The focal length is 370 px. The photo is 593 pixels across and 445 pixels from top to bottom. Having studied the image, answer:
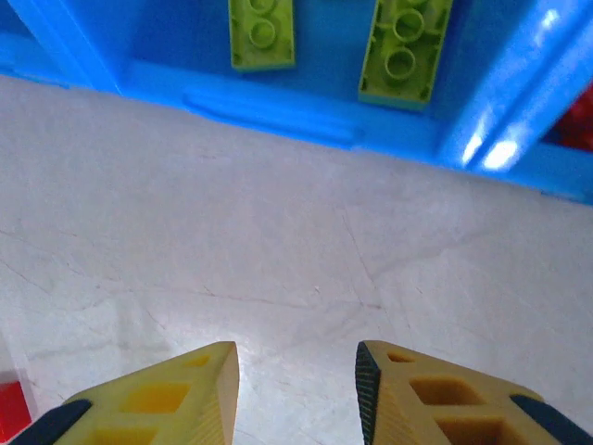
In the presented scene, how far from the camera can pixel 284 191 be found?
0.201m

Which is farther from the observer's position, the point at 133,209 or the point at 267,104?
the point at 133,209

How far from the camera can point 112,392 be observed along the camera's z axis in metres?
0.066

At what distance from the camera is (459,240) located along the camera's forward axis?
18.8 centimetres

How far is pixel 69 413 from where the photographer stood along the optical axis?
60mm

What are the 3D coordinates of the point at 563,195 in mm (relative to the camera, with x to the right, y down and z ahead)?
(97, -10, 129)

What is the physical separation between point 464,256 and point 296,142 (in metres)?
0.107

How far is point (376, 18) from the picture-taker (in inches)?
6.33

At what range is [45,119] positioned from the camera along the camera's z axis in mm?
221

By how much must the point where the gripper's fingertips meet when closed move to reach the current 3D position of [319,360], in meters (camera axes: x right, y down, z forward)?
(0.014, 0.043, 0.116)

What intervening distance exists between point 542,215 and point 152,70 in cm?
19.4

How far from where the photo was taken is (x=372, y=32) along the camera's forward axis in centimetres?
16.1

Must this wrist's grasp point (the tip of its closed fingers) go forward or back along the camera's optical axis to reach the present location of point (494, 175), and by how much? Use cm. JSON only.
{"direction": "forward", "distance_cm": 3.7}

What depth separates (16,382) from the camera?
24.8 centimetres

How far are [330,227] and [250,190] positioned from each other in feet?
0.160

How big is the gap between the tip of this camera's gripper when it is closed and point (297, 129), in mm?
93

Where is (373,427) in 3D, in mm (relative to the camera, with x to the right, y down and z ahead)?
(17, 44, 77)

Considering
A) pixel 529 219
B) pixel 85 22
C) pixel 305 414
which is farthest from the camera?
pixel 305 414

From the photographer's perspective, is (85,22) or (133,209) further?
(133,209)

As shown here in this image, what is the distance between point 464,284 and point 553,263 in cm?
4.4

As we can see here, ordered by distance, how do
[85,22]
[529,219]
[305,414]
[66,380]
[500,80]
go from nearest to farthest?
[500,80] → [85,22] → [529,219] → [305,414] → [66,380]

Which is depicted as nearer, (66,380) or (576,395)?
(576,395)

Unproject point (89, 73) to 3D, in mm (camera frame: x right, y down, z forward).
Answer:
(-82, -61, 146)

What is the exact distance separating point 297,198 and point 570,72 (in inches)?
5.20

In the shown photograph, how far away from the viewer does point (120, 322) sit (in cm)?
22.9

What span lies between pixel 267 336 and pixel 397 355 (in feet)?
0.467

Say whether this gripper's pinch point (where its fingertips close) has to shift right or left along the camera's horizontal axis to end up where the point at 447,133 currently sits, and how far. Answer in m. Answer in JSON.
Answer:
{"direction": "right", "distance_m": 0.051}
